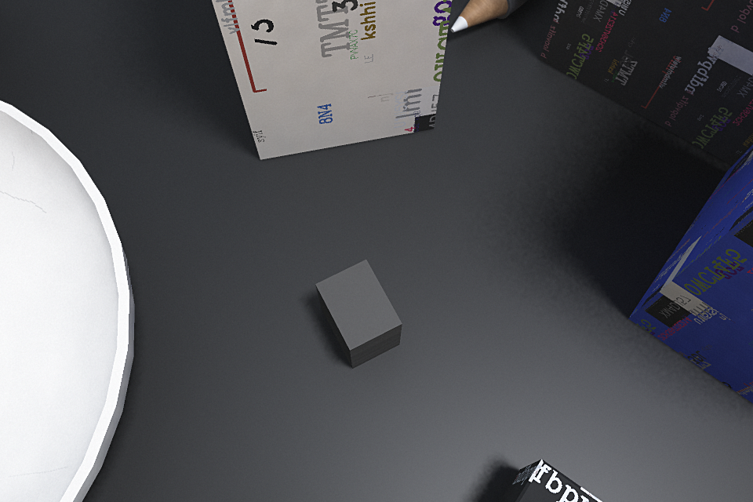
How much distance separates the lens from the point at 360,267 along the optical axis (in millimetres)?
234

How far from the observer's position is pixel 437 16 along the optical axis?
0.22 metres

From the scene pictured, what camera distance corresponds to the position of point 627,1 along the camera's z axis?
24.5cm

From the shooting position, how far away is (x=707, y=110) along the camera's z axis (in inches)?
10.36

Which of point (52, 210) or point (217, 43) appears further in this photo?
point (217, 43)

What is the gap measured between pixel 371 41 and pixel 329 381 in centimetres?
11.4

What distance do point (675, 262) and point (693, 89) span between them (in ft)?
0.22

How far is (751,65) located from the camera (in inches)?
9.27

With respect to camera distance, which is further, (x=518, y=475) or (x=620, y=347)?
(x=620, y=347)

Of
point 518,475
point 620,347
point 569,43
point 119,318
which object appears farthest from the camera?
point 569,43

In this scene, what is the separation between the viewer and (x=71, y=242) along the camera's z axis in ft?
0.80

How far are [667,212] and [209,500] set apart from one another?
194 millimetres

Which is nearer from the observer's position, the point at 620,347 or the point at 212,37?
the point at 620,347

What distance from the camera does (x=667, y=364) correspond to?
0.818ft

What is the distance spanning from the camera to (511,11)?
295 mm

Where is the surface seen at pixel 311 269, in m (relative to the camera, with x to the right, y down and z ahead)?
(-0.024, 0.007, 0.262)

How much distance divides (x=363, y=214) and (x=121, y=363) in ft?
0.35

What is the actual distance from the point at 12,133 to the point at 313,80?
10.1 centimetres

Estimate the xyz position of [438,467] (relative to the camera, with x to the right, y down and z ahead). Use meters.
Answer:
(0.021, 0.071, 0.236)

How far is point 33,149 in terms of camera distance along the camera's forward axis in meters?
0.23

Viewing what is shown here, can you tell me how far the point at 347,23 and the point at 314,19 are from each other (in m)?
0.01

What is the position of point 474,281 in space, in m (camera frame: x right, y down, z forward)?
(0.036, 0.011, 0.261)

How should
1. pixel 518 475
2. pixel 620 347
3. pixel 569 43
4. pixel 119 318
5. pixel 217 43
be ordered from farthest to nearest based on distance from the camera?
pixel 217 43 > pixel 569 43 > pixel 620 347 > pixel 518 475 > pixel 119 318
